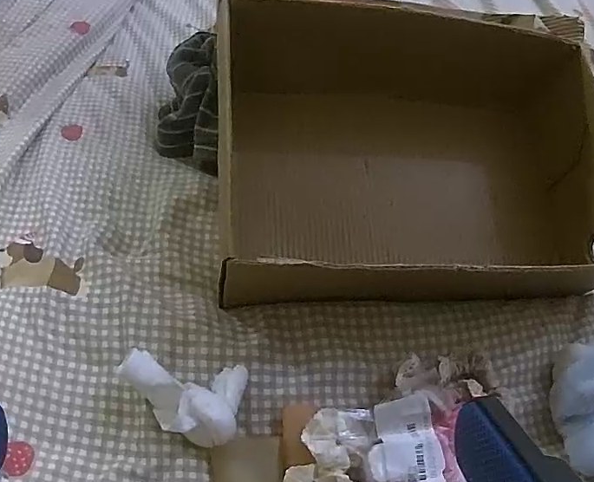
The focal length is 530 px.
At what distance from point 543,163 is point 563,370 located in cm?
20.3

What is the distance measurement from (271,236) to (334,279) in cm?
9.6

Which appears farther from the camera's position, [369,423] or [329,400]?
[329,400]

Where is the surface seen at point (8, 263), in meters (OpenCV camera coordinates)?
(-0.201, 0.016, 0.335)

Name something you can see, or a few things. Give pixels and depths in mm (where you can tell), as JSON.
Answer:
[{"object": "dark striped cloth", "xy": [189, 107], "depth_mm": 420}, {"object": "beige lace scrunchie", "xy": [440, 370]}, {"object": "white knotted sock", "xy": [189, 400], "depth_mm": 258}]

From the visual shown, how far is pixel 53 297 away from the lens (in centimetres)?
31.2

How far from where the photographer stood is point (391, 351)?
32.1cm

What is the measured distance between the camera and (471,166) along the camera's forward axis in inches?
16.75

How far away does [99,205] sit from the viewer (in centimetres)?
38.5

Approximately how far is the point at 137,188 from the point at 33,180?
0.286 ft

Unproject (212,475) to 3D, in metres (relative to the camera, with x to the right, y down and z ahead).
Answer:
(-0.041, 0.122, 0.257)

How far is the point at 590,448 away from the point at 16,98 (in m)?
0.557

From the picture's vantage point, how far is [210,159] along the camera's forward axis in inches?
16.38

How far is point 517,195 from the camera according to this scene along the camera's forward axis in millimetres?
422

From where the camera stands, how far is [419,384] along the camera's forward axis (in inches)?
11.25

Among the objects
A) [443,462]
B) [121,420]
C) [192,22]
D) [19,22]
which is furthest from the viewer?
[192,22]

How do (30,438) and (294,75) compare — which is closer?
(30,438)

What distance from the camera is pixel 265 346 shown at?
304mm
